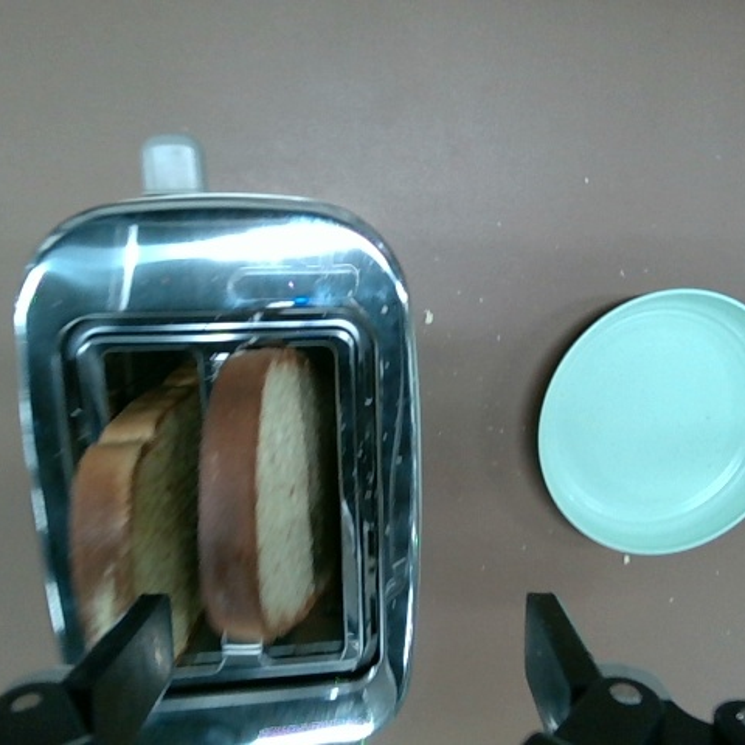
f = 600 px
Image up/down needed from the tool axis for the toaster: up
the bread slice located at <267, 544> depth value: 195 mm
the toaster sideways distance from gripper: left by 71 mm
